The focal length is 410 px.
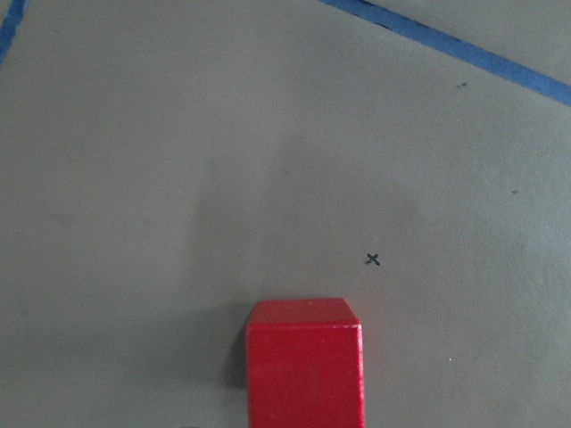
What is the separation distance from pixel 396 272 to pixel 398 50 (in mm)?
122

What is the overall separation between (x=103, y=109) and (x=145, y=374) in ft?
0.491

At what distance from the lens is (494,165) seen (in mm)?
226

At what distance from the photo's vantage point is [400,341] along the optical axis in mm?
227

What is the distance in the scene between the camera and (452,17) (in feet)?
0.743

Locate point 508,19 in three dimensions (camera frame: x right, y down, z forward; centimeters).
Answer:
(12.2, -10.6, 22.6)

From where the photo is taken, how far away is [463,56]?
22.6cm

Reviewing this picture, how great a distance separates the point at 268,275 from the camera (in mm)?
229

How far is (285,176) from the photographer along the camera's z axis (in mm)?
228

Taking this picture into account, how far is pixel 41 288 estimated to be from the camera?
231 mm

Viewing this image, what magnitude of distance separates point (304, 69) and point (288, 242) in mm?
96

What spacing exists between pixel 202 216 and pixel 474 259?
5.98 inches

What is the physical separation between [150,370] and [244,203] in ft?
0.350

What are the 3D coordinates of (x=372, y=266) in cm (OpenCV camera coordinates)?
(4.7, 3.0, 22.7)

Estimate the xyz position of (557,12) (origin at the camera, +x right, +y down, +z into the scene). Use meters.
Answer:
(0.149, -0.110, 0.225)

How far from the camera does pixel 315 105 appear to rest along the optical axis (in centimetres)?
22.8

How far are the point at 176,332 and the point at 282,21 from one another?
0.598ft

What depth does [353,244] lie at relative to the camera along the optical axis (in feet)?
0.747
